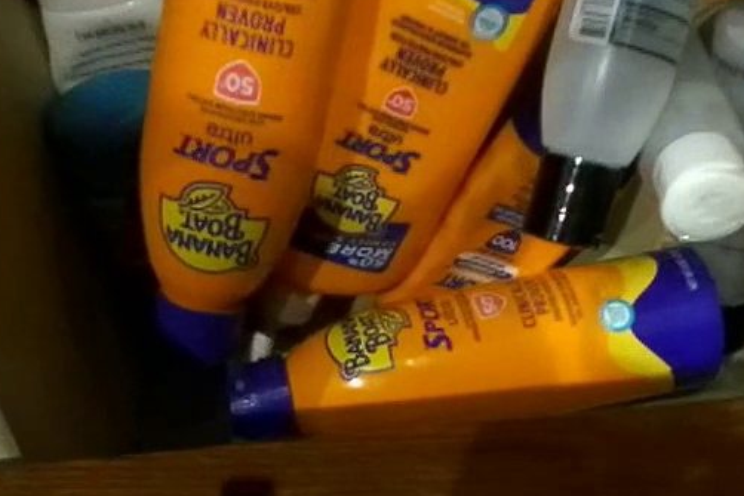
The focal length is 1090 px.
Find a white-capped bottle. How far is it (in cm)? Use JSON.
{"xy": [695, 151], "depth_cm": 33.5}
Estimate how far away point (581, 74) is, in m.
0.329
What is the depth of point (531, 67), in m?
0.387
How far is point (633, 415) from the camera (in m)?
0.280
